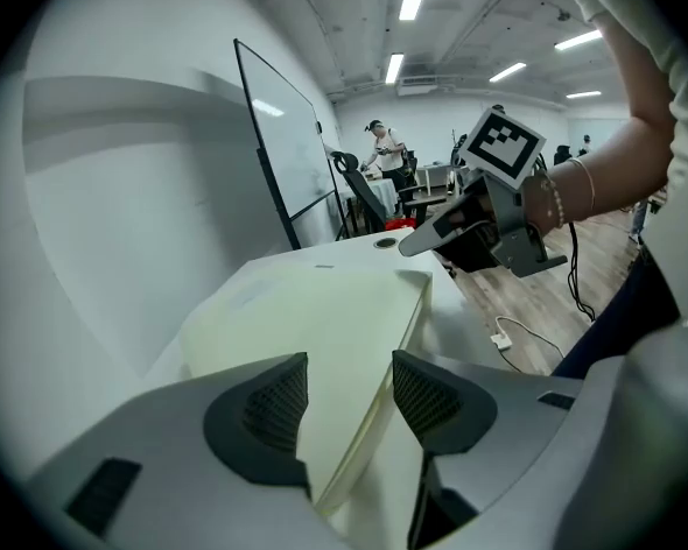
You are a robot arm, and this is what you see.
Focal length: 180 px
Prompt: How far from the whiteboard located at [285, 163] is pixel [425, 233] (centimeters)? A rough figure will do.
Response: approx 81 centimeters

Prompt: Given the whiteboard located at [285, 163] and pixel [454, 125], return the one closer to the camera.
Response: The whiteboard located at [285, 163] is the nearer one.

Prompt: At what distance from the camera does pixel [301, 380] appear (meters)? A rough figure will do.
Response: It's about 0.09 meters away.

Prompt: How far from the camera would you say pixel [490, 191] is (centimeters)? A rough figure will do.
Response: Roughly 11 centimeters.

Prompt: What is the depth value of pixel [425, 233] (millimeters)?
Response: Roughly 180 millimeters from the viewpoint.

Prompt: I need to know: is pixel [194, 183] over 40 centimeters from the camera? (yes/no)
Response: yes

